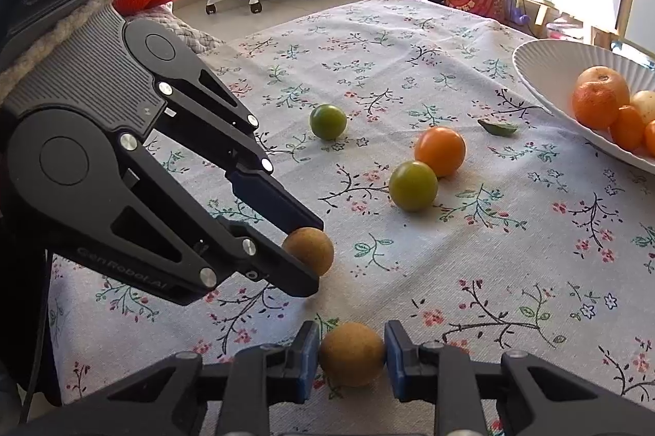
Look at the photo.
If a cloth is pulled across the picture starting from the right edge, which gets covered first: the small green fruit near [329, 121] or the smaller orange near [630, 128]?
A. the small green fruit
B. the smaller orange
Answer: B
Drawing a vertical divider line midway between the small green fruit near [329, 121] and the smaller orange near [630, 128], which side of it is the smaller orange near [630, 128] on, right or left?
A. left
B. right
Answer: B
